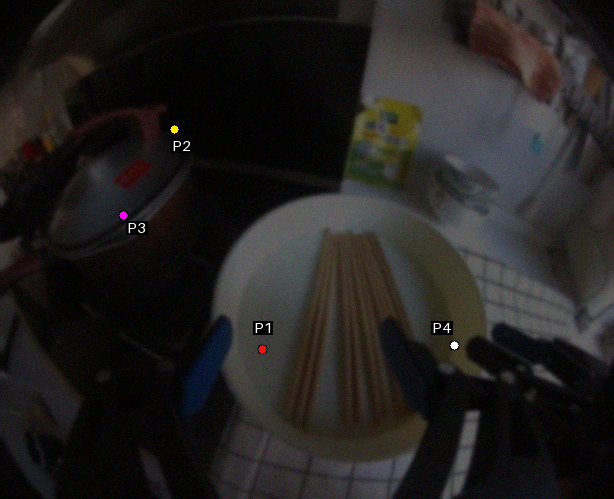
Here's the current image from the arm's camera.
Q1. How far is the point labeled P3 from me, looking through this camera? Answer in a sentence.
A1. From the viewpoint of this photo, the point labeled P3 is 14.1 centimetres away.

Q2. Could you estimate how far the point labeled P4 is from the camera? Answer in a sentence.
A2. Measured from the camera, the point labeled P4 is 23.3 centimetres away.

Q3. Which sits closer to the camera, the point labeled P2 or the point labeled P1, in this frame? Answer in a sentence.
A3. Of the two, the point labeled P2 and the point labeled P1, the one nearest the camera is the point labeled P1.

